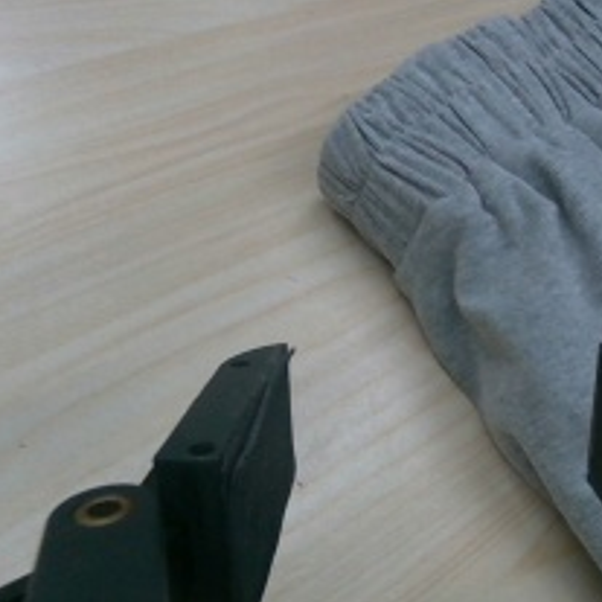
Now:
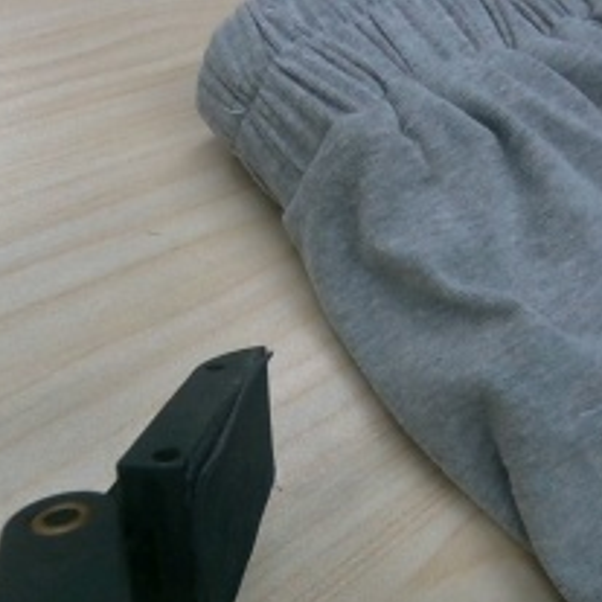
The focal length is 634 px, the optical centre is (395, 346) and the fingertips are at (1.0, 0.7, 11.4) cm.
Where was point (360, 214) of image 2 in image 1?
[454, 277]
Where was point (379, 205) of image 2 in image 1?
[466, 270]
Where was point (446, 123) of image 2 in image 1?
[518, 197]
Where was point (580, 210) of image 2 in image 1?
out of view
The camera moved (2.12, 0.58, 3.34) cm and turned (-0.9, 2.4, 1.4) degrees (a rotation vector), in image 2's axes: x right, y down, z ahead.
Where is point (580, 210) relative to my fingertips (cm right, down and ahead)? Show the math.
Match in image 1: out of view, so can't triangulate
Estimated depth: about 17.9 cm
Right of the camera = (x - centre x) * depth / focal length = (580 - 395) * 17.9 / 634 = 5.2 cm
Down from the camera = (y - centre y) * depth / focal length = (210 - 346) * 17.9 / 634 = -3.8 cm
From the fingertips = (right, down, depth) - fingertips = (5.2, -3.8, 17.9) - (1.0, 0.7, 11.4) = (4.2, -4.5, 6.5) cm
Between the fingers? no
